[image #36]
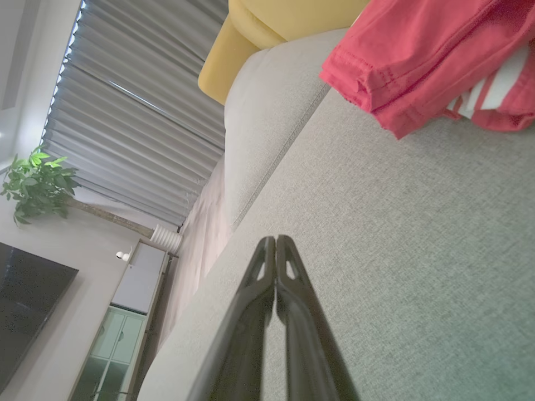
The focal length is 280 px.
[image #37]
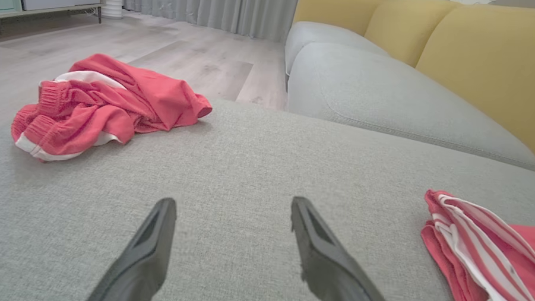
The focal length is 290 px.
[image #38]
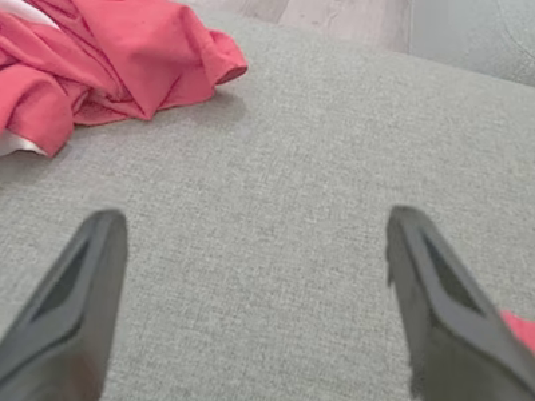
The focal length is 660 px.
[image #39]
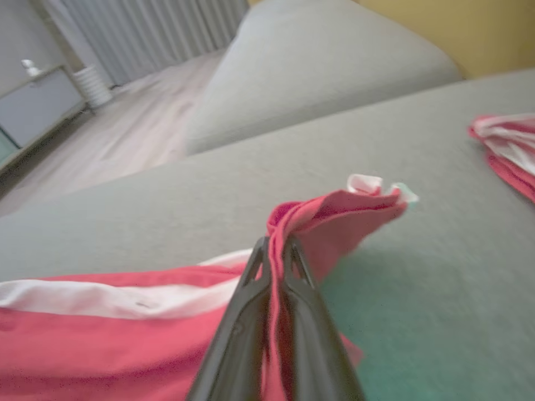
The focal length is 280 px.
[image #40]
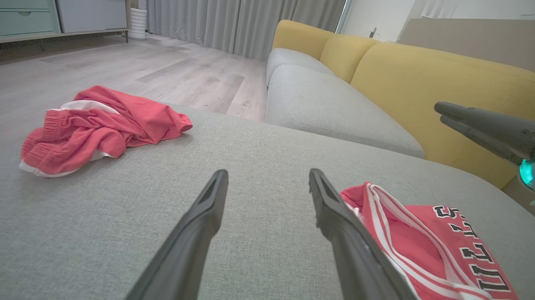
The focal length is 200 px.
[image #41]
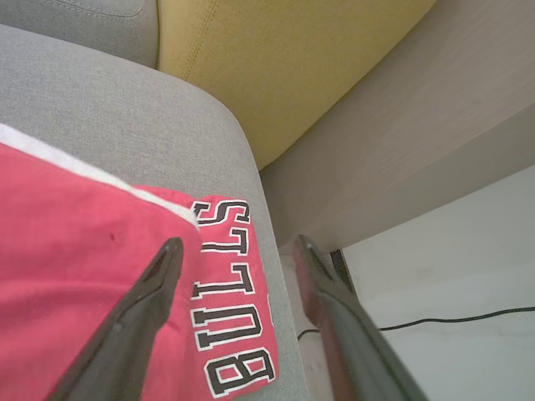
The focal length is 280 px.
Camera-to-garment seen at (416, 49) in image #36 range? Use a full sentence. Along the camera's viewing axis, the garment seen at (416, 49) in image #36 is 15.3 centimetres out.
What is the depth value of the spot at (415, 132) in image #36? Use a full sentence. The spot at (415, 132) in image #36 lies at roughly 20.2 centimetres from the camera.
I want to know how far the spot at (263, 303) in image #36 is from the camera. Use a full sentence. The distance from the camera to the spot at (263, 303) in image #36 comes out to 7.2 centimetres.
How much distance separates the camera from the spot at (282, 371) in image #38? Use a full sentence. The camera is separated from the spot at (282, 371) in image #38 by 24.2 centimetres.
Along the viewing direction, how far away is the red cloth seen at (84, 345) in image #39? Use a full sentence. From where the picture was taken, the red cloth seen at (84, 345) in image #39 is about 15.3 centimetres away.
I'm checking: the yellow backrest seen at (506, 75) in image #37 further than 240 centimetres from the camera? No
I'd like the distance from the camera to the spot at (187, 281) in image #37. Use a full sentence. Measured from the camera, the spot at (187, 281) in image #37 is 18.3 centimetres away.
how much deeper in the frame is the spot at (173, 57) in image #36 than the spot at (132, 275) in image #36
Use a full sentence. With the spot at (132, 275) in image #36 set to zero depth, the spot at (173, 57) in image #36 sits at 72.5 centimetres.
